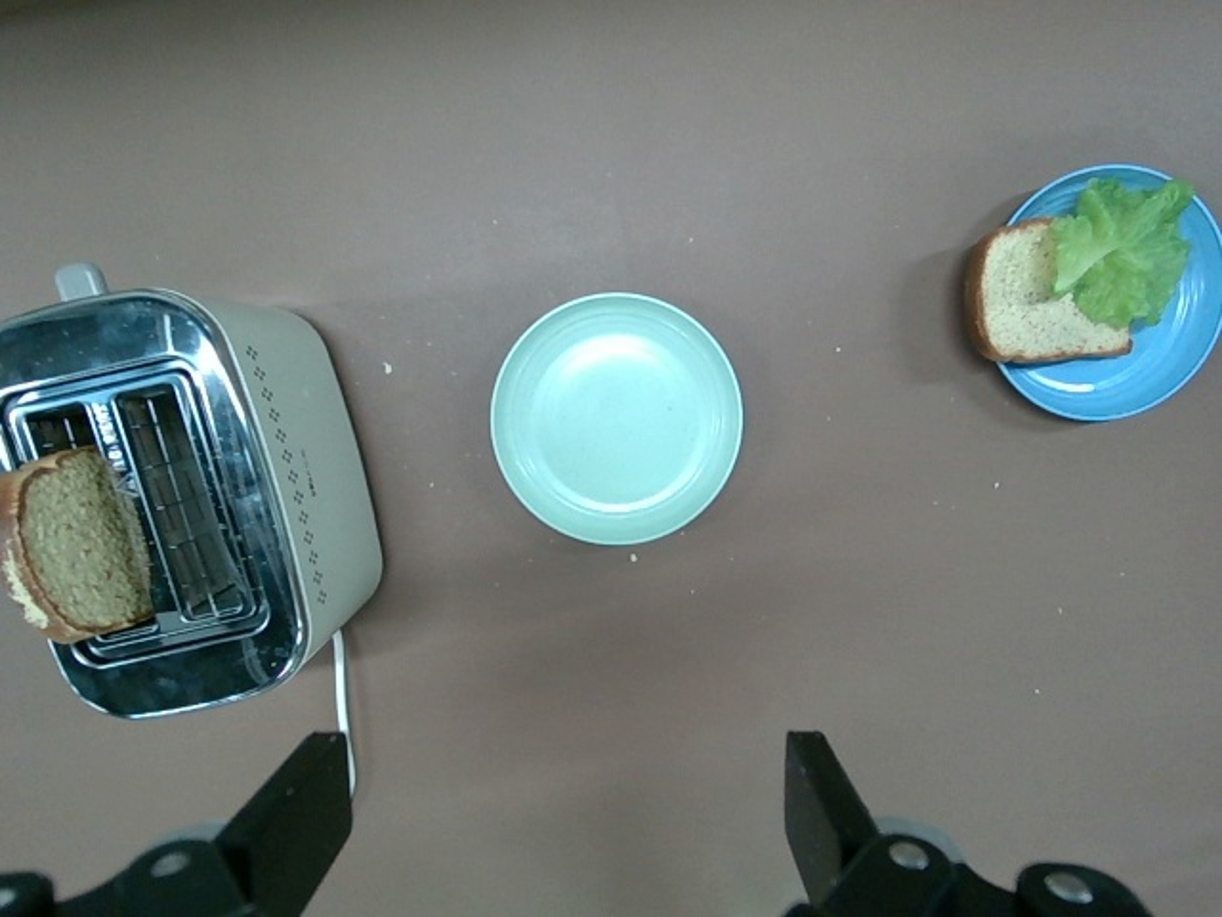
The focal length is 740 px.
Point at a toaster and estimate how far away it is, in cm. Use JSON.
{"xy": [210, 402], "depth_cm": 41.8}
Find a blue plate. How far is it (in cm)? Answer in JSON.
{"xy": [1104, 386], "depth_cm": 60.5}
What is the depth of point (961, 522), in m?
0.628
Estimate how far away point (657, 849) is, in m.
0.663
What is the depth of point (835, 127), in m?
0.581
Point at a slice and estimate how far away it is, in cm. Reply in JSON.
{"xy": [1020, 323], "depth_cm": 56.6}
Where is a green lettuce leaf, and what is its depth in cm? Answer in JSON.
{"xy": [1121, 249], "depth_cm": 55.9}
